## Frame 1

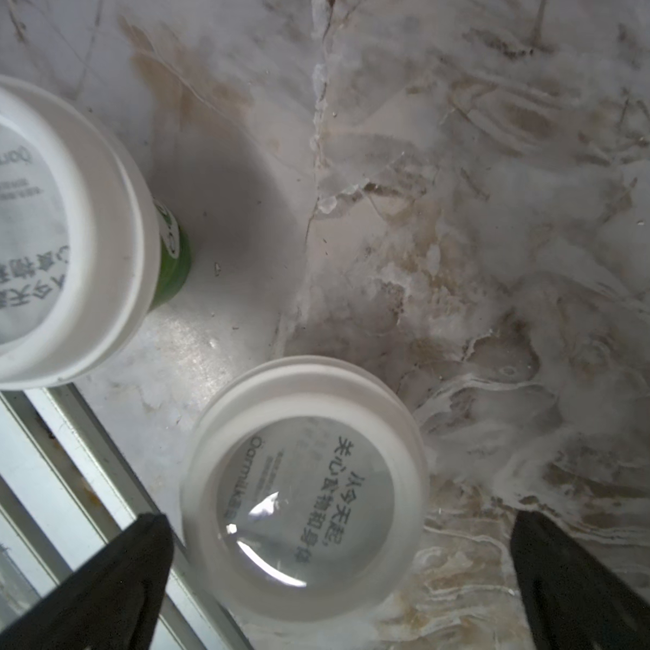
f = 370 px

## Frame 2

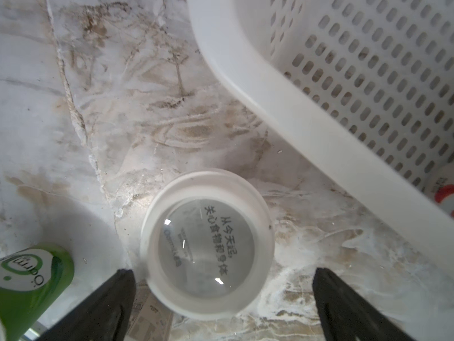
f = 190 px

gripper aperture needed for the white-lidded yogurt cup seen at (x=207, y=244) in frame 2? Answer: 6.6 cm.
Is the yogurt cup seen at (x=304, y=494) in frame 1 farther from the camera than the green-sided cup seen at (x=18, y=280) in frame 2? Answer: No.
